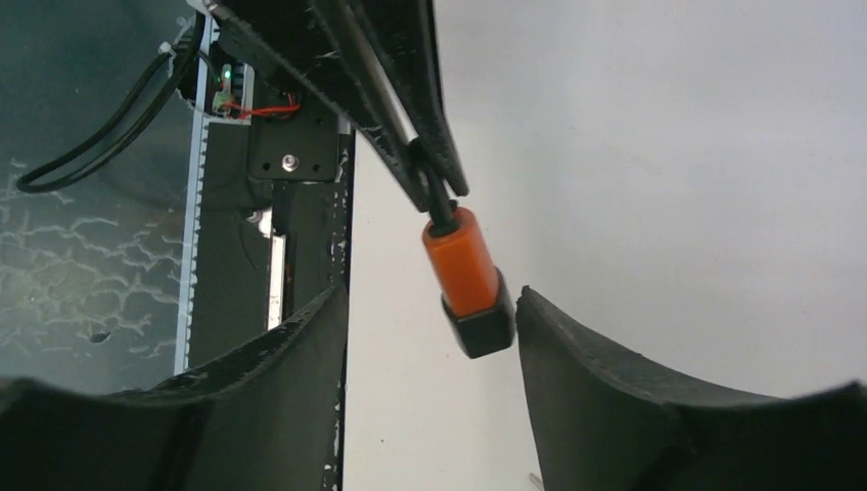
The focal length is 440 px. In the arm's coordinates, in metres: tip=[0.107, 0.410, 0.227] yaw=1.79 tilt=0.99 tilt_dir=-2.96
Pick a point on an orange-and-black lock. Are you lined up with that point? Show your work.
Orange-and-black lock: pixel (476, 302)
Where the gripper would land, going straight down: (432, 295)
Offset right in the picture ≈ 0.014 m
Offset up in the picture ≈ -0.002 m
Picture right, in the arm's axes = (cos(yaw), sin(yaw)) = (cos(1.79), sin(1.79)) = (-0.217, 0.976)
Picture up, in the arm's axes = (-sin(yaw), cos(yaw)) = (-0.976, -0.217)
Move = offset right × picture right + offset up × picture up = 0.014 × (-0.217, 0.976) + (-0.002) × (-0.976, -0.217) = (-0.001, 0.014) m
New position = tip + move = (0.107, 0.410) + (-0.001, 0.014) = (0.106, 0.424) m
Distance to move = √((-0.001)² + 0.014²) = 0.014 m
Lined up (within 0.02 m)? 0.014 < 0.02, so yes
